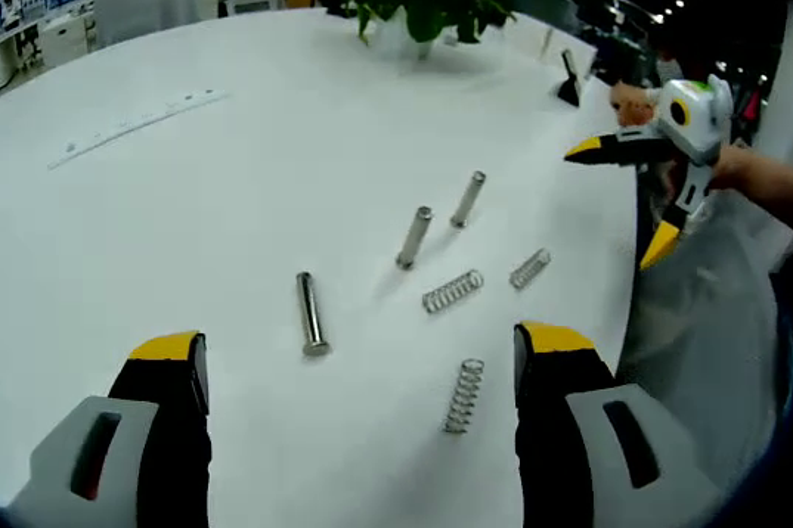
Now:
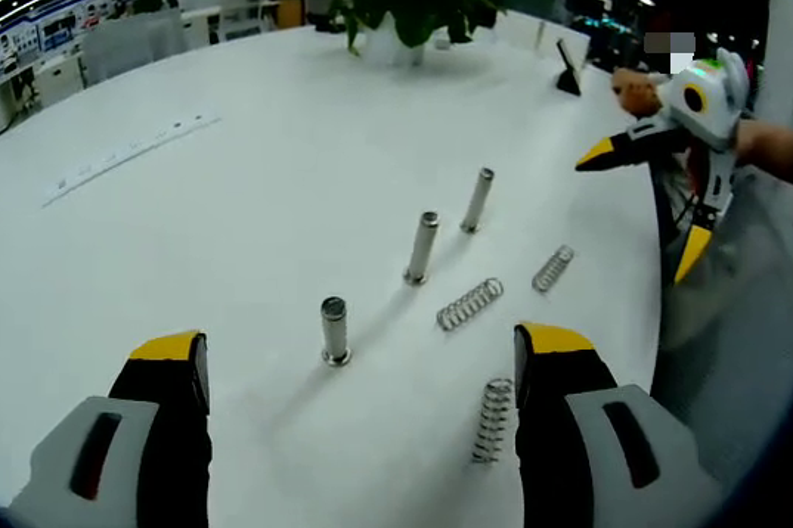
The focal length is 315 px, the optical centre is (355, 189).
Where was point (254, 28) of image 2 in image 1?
[263, 2]
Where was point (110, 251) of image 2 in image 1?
[117, 217]
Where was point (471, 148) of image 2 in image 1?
[467, 147]
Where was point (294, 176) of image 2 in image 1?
[299, 158]
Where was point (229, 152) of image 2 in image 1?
[237, 129]
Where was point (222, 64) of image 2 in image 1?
[232, 39]
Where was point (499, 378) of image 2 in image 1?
[472, 359]
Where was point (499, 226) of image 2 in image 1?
[485, 223]
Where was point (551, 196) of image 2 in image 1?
[537, 202]
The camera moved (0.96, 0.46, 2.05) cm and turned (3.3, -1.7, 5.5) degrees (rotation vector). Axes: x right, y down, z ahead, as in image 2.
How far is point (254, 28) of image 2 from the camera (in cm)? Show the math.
Match in image 1: (263, 2)
Lens distortion: too large to triangulate
Depth ≈ 271.5 cm
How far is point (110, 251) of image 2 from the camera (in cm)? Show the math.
Match in image 1: (117, 217)
Lens distortion: too large to triangulate
Depth ≈ 21.4 cm
